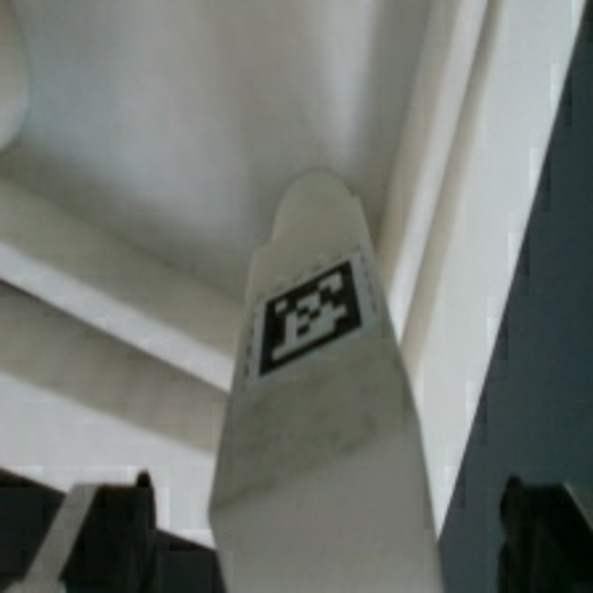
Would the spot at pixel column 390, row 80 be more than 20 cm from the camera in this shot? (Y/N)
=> N
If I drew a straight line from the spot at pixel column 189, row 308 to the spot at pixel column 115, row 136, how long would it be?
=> 4.0 cm
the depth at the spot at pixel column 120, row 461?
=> 13.4 cm
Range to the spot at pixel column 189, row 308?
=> 13.9 cm
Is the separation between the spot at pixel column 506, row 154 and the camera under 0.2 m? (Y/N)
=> Y
